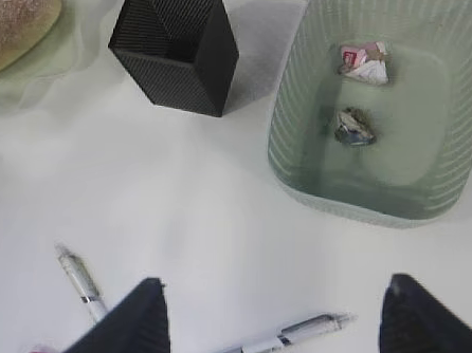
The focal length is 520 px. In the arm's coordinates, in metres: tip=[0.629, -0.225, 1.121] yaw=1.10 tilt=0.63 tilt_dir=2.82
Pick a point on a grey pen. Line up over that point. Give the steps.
Grey pen: pixel (265, 345)
Going straight down, the gripper lands at: (306, 286)
Gap right in the image ≈ -0.035 m
Gap up in the image ≈ -0.047 m
Image right, in the arm's axes = (cos(yaw), sin(yaw)) = (cos(1.10), sin(1.10)) = (0.454, 0.891)
Image up, in the arm's axes = (-sin(yaw), cos(yaw)) = (-0.891, 0.454)
Move = gap right · image right + gap up · image up = -0.035 · (0.454, 0.891) + (-0.047) · (-0.891, 0.454) = (0.026, -0.053) m
New position = tip + move = (0.629, -0.225) + (0.026, -0.053) = (0.655, -0.278) m
Distance to move = √(0.026² + (-0.053)²) = 0.059 m
Lined up before the move (within 0.02 m)? 0.059 ≥ 0.02, so no
